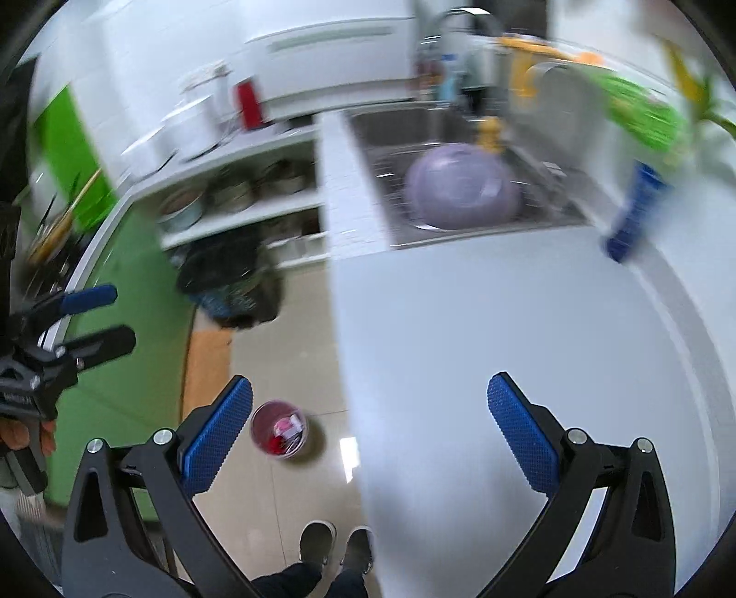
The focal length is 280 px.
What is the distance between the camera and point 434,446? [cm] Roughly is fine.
24 cm.

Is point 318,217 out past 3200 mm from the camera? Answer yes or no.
No.

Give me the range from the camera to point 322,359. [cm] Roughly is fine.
122 cm.

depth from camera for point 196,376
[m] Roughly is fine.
1.20 m.

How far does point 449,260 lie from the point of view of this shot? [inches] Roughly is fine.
15 in.

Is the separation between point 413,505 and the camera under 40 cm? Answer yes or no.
Yes.

